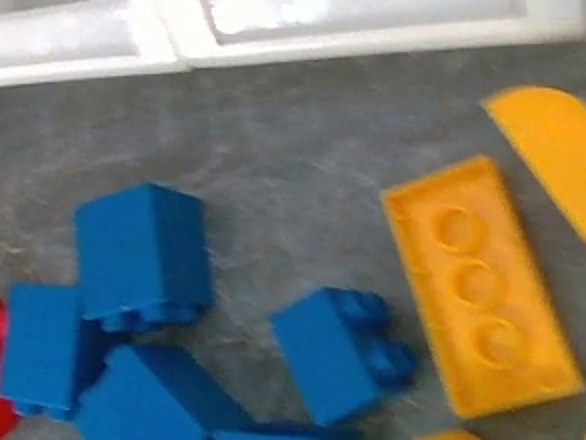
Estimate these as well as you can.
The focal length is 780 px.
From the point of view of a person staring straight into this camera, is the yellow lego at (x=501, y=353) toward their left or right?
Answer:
Left
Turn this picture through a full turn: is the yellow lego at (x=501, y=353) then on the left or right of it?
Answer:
Right
